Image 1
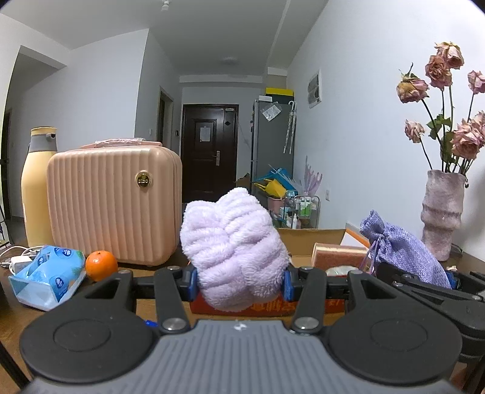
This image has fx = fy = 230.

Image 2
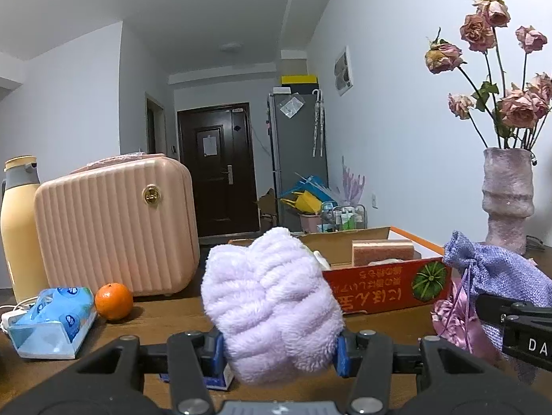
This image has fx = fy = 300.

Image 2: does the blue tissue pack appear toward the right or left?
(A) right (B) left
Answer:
B
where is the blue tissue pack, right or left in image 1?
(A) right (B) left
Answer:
B
